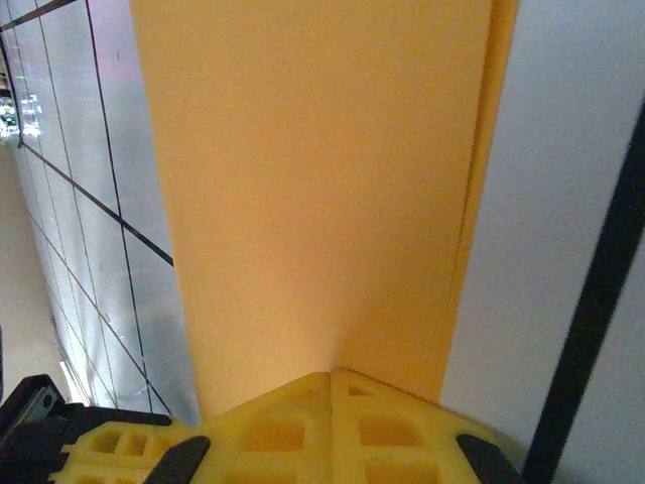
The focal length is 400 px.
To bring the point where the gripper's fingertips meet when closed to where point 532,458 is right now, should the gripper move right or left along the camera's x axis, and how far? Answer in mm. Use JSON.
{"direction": "right", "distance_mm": 30}

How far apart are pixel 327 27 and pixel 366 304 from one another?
0.051m

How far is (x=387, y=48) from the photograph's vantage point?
61 mm

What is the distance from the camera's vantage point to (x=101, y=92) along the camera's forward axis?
17.4 centimetres

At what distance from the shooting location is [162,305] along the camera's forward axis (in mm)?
180

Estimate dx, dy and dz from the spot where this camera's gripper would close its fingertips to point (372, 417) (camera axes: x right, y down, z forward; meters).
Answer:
(0.007, -0.004, -0.023)

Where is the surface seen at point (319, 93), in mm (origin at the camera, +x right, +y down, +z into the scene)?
(0, -29, 74)

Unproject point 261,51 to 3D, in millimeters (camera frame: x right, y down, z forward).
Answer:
(-13, -41, 84)

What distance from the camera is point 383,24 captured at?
61mm

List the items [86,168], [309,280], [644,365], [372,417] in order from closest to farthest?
[644,365] < [372,417] < [309,280] < [86,168]

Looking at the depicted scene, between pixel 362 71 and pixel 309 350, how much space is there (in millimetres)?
64

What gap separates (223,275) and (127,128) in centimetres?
8.2

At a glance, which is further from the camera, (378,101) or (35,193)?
(35,193)

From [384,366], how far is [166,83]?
4.14 inches

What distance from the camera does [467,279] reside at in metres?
0.061

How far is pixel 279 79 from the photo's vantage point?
0.082 meters

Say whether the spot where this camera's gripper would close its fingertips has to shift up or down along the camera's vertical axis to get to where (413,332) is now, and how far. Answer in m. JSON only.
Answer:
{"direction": "up", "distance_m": 0.019}

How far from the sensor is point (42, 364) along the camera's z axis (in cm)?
65.0

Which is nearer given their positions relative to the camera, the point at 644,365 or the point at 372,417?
the point at 644,365

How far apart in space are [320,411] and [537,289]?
41mm

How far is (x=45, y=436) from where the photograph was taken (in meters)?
0.156

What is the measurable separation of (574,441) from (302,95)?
0.239ft

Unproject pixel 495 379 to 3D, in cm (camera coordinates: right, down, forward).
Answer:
(2.7, 2.1, 6.2)

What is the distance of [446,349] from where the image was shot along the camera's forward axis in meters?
0.067

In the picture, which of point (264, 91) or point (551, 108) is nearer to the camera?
point (551, 108)

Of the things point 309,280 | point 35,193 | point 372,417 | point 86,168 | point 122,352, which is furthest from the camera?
point 35,193

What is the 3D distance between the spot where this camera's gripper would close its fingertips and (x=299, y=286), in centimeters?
2.6
